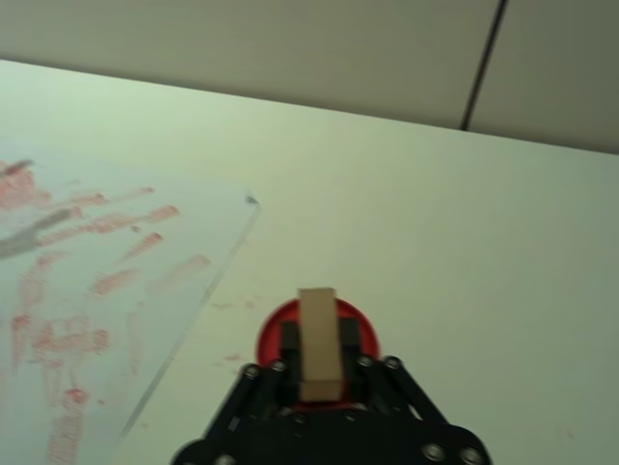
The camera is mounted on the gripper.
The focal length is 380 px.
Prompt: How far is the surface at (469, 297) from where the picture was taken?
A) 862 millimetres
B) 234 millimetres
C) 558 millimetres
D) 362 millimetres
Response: B) 234 millimetres

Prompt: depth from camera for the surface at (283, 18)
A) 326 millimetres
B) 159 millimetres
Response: A) 326 millimetres

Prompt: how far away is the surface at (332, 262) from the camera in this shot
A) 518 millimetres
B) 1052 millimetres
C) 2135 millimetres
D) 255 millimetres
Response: D) 255 millimetres

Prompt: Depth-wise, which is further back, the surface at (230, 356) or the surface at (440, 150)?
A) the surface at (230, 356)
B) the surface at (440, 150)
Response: B) the surface at (440, 150)

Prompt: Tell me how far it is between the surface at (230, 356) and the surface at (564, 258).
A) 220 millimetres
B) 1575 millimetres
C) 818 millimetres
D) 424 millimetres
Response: A) 220 millimetres

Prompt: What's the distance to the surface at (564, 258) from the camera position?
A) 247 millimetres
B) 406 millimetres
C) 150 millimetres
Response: A) 247 millimetres

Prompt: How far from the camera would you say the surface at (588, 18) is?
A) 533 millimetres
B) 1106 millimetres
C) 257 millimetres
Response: C) 257 millimetres

